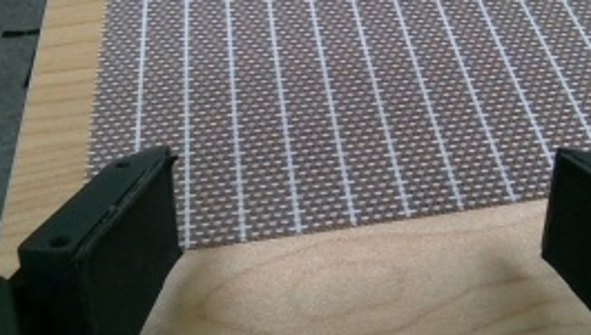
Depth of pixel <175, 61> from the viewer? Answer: 5.5 inches
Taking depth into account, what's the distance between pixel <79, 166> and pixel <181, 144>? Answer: 1.0 inches
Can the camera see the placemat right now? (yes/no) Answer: Yes
